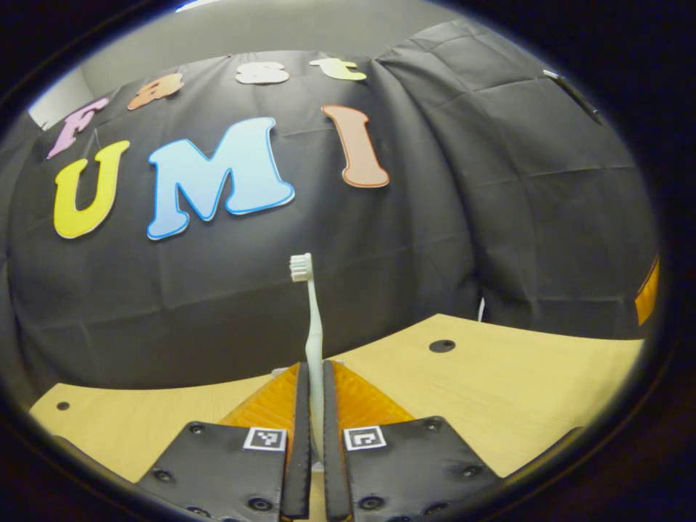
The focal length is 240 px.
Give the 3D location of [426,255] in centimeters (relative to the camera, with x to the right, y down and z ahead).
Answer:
(26.7, -2.2, 75.5)

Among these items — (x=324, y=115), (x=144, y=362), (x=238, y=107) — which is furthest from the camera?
(x=324, y=115)

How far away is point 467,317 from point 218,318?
2.855ft

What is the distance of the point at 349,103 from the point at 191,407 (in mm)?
1200

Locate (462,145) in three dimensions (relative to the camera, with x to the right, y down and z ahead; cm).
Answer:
(46.2, -50.5, 72.1)

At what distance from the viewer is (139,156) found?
41.1cm

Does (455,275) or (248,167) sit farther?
(455,275)

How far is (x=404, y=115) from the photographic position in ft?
2.549

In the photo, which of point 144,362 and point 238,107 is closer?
point 144,362

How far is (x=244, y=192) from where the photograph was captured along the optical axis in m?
0.539

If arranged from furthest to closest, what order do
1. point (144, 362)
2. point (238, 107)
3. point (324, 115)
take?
point (324, 115)
point (238, 107)
point (144, 362)

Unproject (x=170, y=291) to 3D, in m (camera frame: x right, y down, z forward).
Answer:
(-0.421, 0.082, 0.431)

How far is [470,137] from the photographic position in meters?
0.689

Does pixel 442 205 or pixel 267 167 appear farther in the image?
pixel 442 205

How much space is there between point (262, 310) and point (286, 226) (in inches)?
9.83

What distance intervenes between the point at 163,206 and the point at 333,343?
61.8 cm

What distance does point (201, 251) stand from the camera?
480 mm

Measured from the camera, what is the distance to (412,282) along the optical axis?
733 millimetres

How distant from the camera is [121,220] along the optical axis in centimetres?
38.3

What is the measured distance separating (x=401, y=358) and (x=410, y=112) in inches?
40.90

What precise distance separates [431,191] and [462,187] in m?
0.143

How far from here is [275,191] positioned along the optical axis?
0.576 meters

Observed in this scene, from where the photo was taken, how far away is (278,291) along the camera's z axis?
0.549 meters
